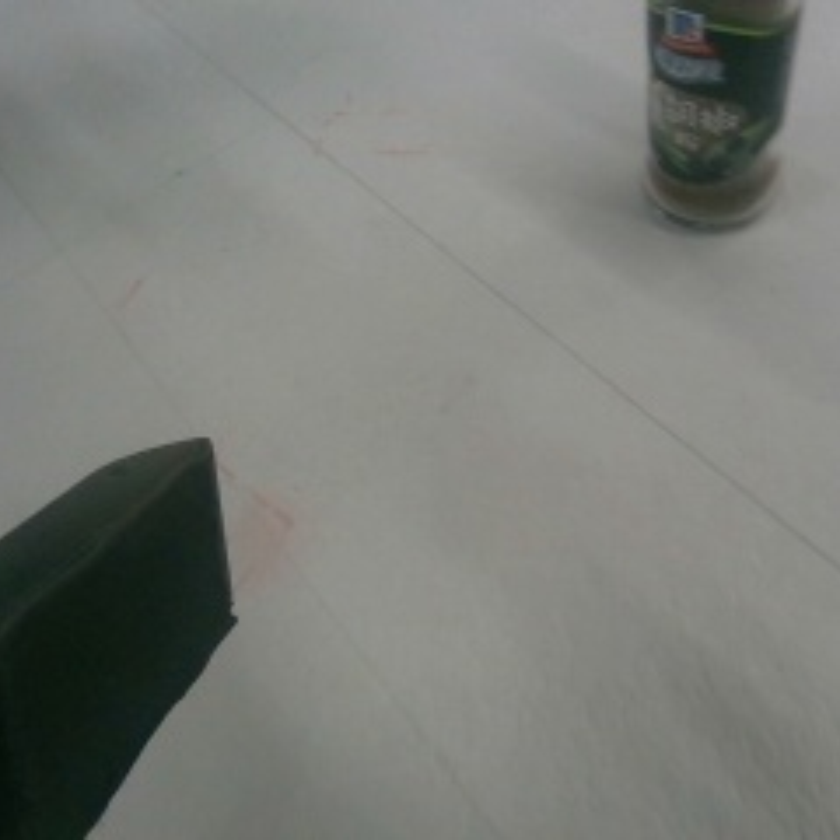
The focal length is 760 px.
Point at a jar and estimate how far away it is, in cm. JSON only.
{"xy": [722, 113], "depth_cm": 19.1}
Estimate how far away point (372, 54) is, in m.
0.300
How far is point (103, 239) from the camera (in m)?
0.265
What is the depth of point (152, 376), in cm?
23.0
